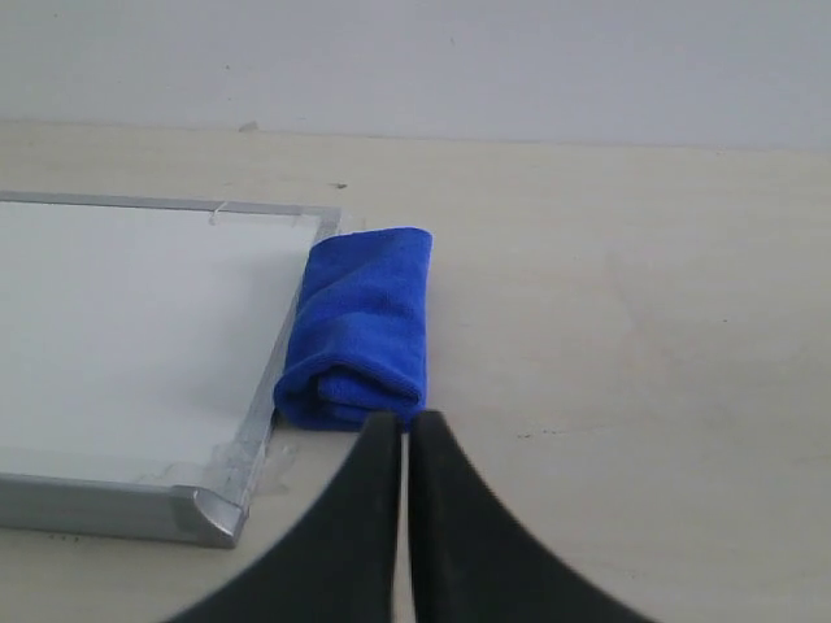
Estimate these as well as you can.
(1) Is the blue cloth at column 356, row 357 to the right of the whiteboard at column 146, row 310 or to the left of it, in the image?
(a) right (b) left
Solution: a
(2) Is the blue cloth at column 356, row 357 too wide for a parallel gripper with a 3 centimeters stroke?
(a) No (b) Yes
Solution: b
